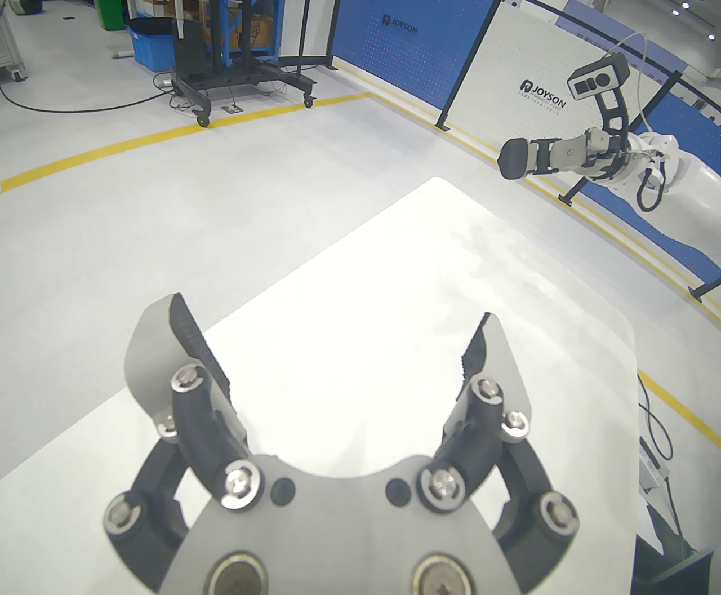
How much distance separates the camera from the spot at pixel (273, 118)?
(1) 0.58m (2) 1.95m (3) 1.06m (4) 3.57m
2
How much distance separates the camera from the spot at pixel (374, 362)?
(1) 0.34m (2) 0.22m
1
How much distance separates the camera from the spot at pixel (461, 154)?
(1) 1.17m (2) 2.47m (3) 5.25m
2
How much distance separates the camera from the spot at pixel (582, 204)?
(1) 2.42m (2) 4.42m
1
How much distance separates the camera from the spot at pixel (316, 363)?
(1) 0.52m (2) 0.32m
2
How much distance separates the camera from the spot at pixel (288, 216)?
(1) 6.38m (2) 2.31m (3) 3.84m (4) 1.39m
4
Range to the spot at pixel (563, 439)?
(1) 0.60m (2) 0.22m (3) 0.36m
3
